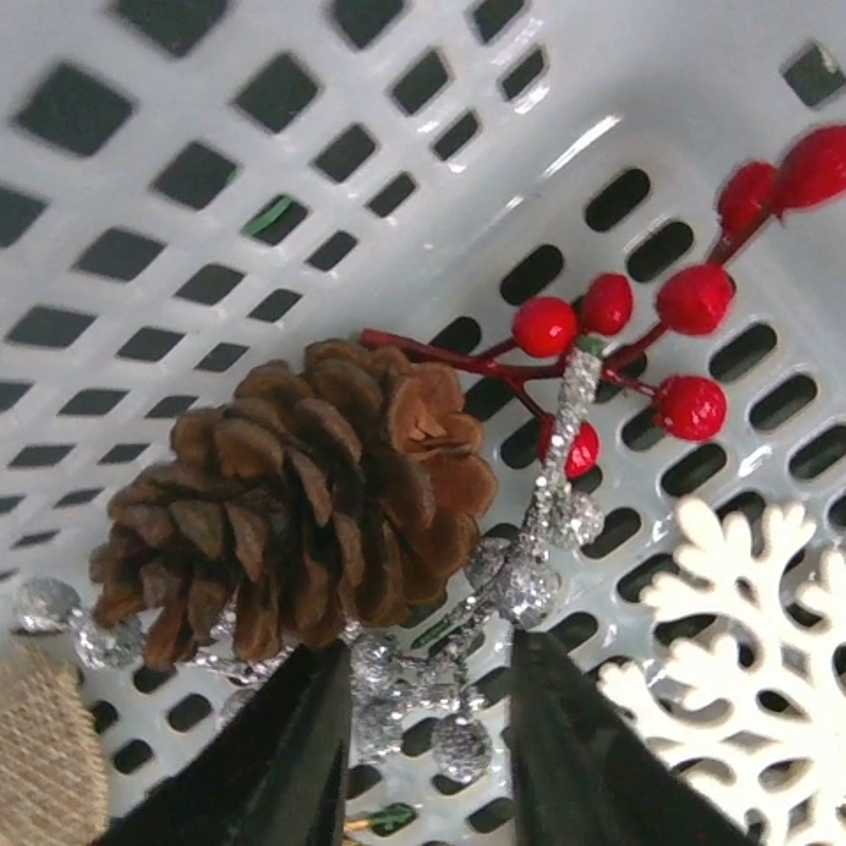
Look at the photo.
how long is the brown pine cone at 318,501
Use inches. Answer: roughly 1.9 inches
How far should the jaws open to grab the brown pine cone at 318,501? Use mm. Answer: roughly 33 millimetres
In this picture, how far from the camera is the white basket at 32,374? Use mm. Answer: roughly 70 millimetres
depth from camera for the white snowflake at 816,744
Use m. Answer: roughly 0.104 metres
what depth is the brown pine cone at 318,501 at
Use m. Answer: roughly 0.074 metres
